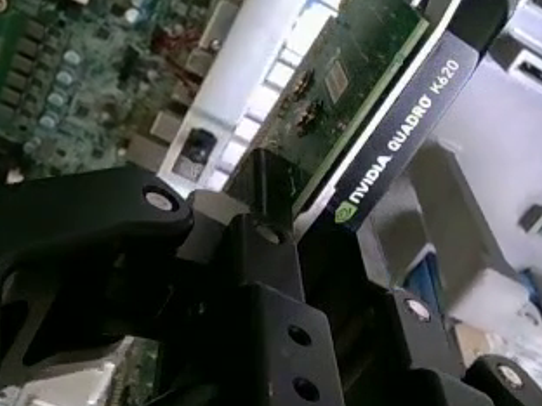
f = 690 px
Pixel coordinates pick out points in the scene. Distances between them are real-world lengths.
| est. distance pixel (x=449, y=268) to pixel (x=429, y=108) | 8.2 in |
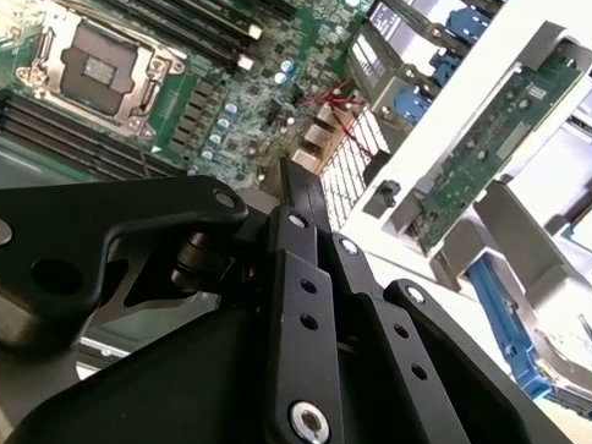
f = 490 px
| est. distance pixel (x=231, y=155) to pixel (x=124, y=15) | 4.7 in |
